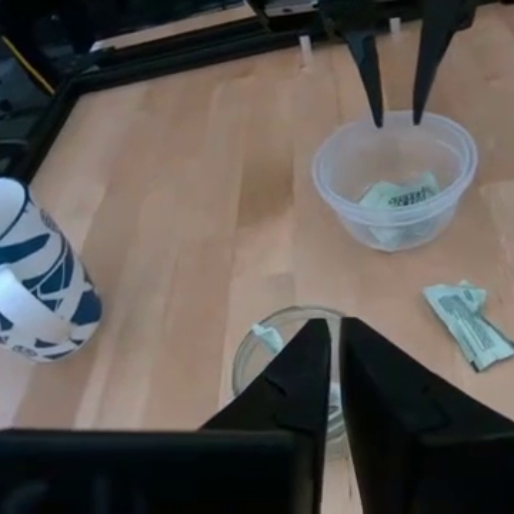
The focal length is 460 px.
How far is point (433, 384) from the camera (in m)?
0.072
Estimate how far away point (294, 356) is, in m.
0.084
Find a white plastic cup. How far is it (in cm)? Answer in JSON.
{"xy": [369, 154], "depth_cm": 34.4}
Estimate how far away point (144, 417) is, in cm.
27.4
